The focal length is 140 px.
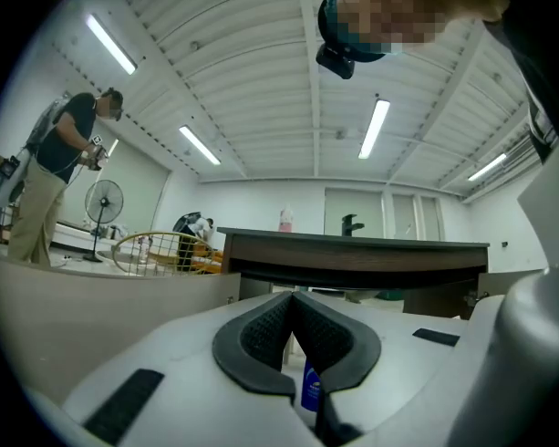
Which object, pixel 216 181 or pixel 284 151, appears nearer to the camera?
pixel 284 151

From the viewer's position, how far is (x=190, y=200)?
3920mm

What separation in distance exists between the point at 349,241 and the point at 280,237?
12.6 centimetres

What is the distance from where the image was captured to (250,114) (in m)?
1.922

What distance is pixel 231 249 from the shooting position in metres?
0.274

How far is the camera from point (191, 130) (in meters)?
1.886

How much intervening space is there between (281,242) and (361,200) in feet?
11.506

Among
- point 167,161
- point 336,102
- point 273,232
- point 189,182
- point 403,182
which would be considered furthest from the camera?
point 189,182

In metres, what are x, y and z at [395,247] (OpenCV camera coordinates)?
(0.221, 0.046, 0.212)

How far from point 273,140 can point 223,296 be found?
2.880 meters

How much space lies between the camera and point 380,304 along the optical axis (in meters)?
1.704

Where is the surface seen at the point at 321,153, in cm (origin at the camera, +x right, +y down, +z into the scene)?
(86.4, -146.6, 261.8)

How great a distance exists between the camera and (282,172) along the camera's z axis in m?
3.443

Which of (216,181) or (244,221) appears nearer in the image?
(244,221)

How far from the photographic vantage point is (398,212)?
272.6cm

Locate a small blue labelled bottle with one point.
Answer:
[311,389]

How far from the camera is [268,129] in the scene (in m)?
2.221

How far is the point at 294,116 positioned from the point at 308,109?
261 mm
